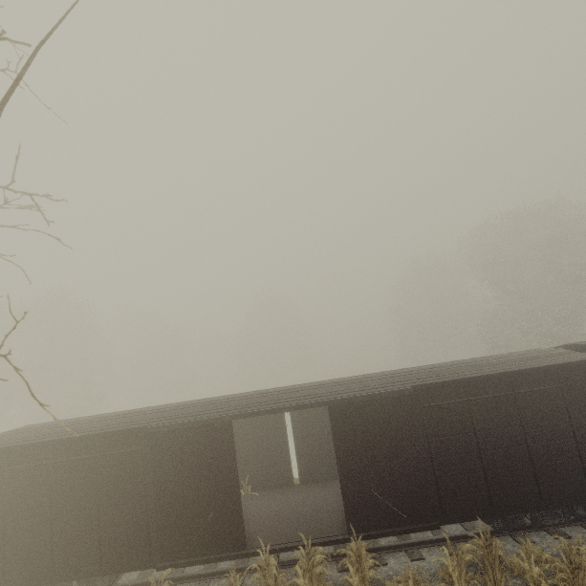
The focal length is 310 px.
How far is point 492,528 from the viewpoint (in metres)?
9.03

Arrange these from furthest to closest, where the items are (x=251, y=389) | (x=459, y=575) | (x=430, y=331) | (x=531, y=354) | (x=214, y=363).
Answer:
(x=214, y=363), (x=251, y=389), (x=430, y=331), (x=531, y=354), (x=459, y=575)

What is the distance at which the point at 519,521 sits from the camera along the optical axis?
340 inches

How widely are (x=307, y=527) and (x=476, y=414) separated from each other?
5.80m

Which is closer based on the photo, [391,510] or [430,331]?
[391,510]

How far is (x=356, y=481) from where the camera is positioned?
8.30m

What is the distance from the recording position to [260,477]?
11492 millimetres

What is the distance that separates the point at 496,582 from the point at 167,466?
885 cm

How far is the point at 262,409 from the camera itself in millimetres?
8604

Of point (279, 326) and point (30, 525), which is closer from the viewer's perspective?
point (30, 525)

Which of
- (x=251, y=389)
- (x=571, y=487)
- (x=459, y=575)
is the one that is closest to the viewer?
(x=459, y=575)

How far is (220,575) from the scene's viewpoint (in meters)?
8.92

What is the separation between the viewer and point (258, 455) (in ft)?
38.2

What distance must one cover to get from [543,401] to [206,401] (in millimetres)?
10124

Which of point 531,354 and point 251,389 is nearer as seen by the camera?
point 531,354

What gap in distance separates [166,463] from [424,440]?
23.8ft

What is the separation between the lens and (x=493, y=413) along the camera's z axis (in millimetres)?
8557

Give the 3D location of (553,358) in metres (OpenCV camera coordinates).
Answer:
(7.79, 1.98, 9.18)

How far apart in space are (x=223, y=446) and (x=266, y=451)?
12.2 feet
